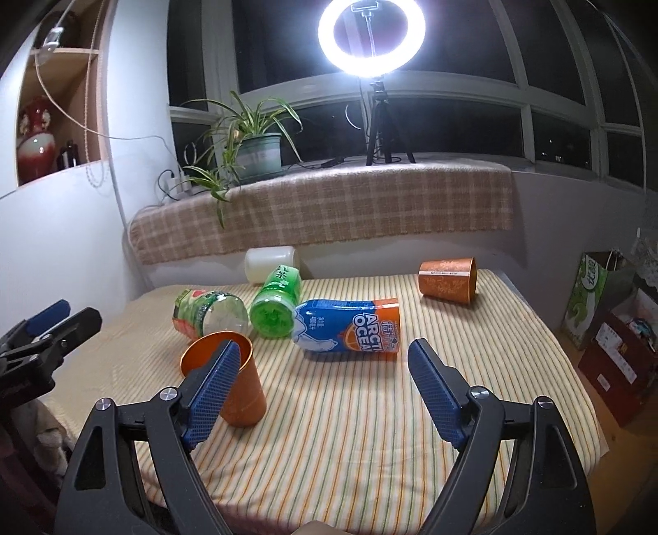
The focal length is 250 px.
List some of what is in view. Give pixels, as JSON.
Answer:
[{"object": "bag", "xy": [592, 300]}]

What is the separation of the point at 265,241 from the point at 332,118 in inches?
33.44

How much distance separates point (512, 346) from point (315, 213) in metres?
0.386

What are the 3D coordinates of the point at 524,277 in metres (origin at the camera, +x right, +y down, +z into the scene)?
(0.461, 0.009, 0.449)

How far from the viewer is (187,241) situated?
1.706ft

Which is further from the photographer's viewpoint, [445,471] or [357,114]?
[357,114]

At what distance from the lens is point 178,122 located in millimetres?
729

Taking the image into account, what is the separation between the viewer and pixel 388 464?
161 mm

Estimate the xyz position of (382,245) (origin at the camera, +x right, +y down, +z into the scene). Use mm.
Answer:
(110, -55, 470)

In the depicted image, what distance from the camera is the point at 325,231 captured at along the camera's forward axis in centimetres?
47.1

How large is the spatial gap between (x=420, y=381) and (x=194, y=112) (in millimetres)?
1151

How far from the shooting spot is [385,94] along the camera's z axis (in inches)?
16.95

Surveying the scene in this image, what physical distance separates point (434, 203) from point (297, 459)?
17.25 inches

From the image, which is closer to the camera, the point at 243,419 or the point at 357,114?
the point at 243,419

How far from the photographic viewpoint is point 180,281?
1.885ft

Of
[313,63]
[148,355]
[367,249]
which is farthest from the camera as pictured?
[313,63]

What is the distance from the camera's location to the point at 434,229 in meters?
0.439

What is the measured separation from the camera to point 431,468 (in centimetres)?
14.7
